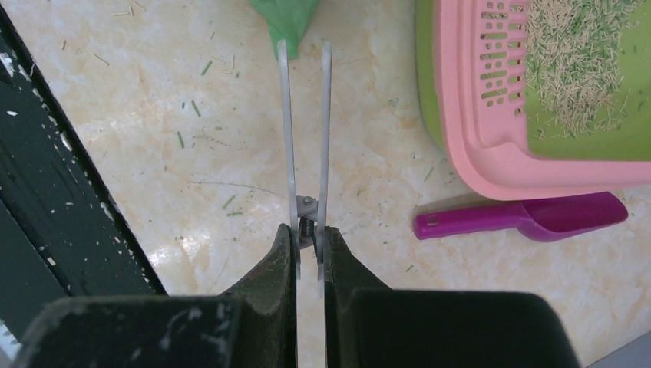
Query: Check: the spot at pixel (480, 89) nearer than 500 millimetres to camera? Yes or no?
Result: yes
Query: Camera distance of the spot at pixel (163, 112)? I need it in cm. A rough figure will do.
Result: That's 28 centimetres.
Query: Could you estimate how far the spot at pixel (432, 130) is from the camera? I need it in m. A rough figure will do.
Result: About 0.31 metres from the camera.
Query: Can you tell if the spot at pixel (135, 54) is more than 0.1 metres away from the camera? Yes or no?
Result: yes
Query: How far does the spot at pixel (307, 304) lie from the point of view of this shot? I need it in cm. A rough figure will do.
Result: Looks like 34 centimetres.
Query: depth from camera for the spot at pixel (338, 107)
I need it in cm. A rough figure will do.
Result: Maybe 31 centimetres.
